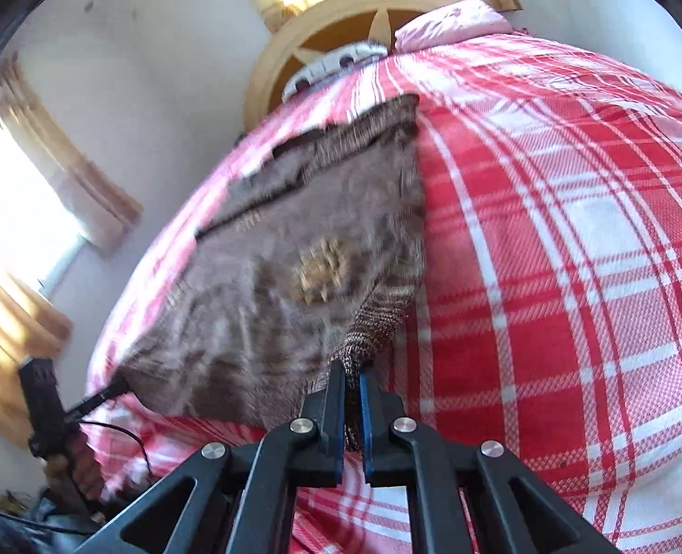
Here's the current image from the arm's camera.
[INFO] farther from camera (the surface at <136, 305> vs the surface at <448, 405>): The surface at <136, 305>
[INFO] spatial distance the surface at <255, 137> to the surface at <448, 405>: 1336 millimetres
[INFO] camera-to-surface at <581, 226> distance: 120 millimetres
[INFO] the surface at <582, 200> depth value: 127 millimetres
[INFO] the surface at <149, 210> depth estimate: 1551 millimetres
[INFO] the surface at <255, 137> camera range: 1162 millimetres
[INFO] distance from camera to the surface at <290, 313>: 203 millimetres
